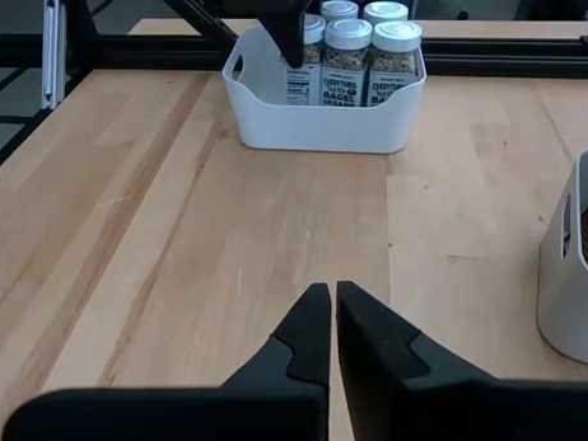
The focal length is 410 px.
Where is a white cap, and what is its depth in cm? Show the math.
Location: (346, 32)
Opposite edges: (326, 34), (371, 34)
Span in pixels = 371 − 326 = 45 px
Actual span ≈ 4.2 cm
Distance from the camera = focal length × actual span / span in pixels = 410 × 4.2 / 45 = 38.3 cm
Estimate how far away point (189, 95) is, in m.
0.537
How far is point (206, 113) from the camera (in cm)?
50.5
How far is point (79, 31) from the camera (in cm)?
56.0
